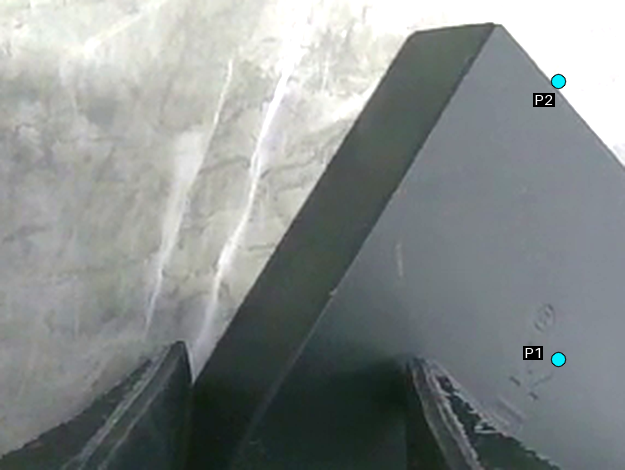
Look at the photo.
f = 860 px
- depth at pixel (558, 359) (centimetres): 16.7
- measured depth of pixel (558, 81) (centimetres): 19.4
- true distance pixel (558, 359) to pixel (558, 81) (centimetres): 6.5
